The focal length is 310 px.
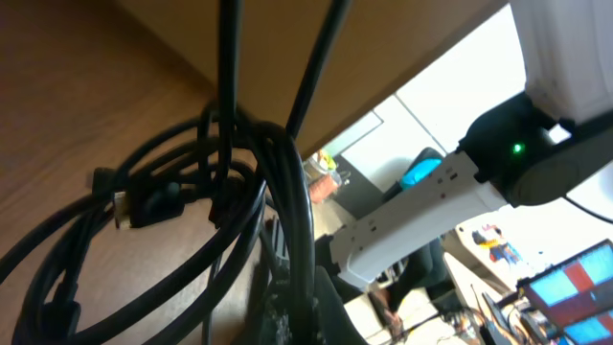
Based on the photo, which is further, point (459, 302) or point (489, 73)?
point (489, 73)

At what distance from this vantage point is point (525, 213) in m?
2.90

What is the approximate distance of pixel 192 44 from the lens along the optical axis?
777 mm

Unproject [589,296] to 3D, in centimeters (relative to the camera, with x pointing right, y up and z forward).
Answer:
(116.9, -51.1, 127.7)

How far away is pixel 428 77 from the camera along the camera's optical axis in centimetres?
239.0

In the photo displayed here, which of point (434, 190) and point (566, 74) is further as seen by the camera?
point (434, 190)

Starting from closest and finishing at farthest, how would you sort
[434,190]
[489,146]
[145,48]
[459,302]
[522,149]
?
1. [522,149]
2. [489,146]
3. [434,190]
4. [145,48]
5. [459,302]

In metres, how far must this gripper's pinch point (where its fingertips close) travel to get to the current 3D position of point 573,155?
0.29

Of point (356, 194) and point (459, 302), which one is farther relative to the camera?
point (356, 194)

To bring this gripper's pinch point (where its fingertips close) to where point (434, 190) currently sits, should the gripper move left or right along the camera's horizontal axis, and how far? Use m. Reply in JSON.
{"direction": "right", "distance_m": 0.138}

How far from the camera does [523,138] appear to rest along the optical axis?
0.28 m

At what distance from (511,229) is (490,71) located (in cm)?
159.9

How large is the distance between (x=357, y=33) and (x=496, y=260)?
3.08 m

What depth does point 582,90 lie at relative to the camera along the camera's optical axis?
24.4cm

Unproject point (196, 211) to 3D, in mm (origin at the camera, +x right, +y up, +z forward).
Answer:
(-179, -62, 503)

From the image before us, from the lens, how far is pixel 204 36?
76.6 centimetres

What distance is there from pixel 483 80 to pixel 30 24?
2637 mm

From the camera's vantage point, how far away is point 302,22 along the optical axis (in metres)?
0.74

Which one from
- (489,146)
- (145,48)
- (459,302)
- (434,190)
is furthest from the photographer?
(459,302)

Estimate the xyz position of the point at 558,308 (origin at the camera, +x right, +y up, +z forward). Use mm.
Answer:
(1075, -576, 1315)

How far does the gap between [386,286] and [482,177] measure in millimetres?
2602

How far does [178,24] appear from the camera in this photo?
0.75 meters

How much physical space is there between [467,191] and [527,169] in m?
0.06

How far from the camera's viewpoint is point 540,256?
3.14 metres

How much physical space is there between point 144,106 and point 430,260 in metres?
1.90

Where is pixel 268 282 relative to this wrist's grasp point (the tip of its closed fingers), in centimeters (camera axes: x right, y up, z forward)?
(-6.4, -15.0, 42.8)

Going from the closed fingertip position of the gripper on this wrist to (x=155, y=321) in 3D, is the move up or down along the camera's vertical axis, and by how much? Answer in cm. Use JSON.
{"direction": "down", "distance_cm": 13.6}
